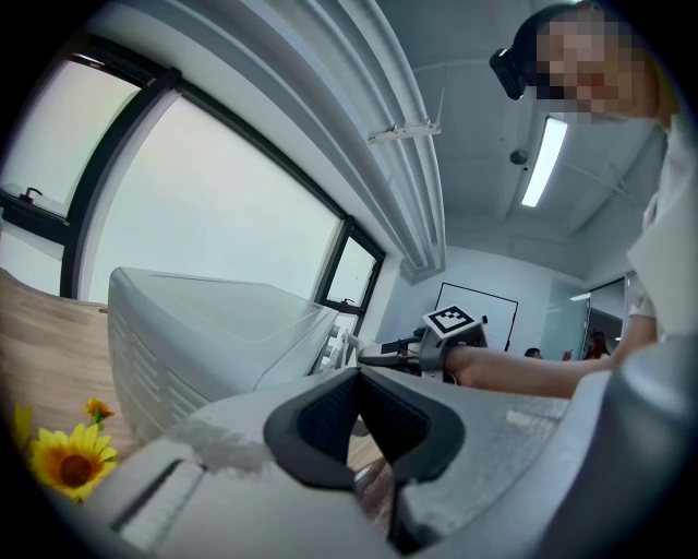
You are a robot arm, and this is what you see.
### i need the depth for the spot at [383, 333]
roughly 8 feet

### Compute the depth of the spot at [340, 256] in camera coordinates.
roughly 5 feet

### Please report the distance between the lens and the spot at [384, 162].
roughly 3 feet

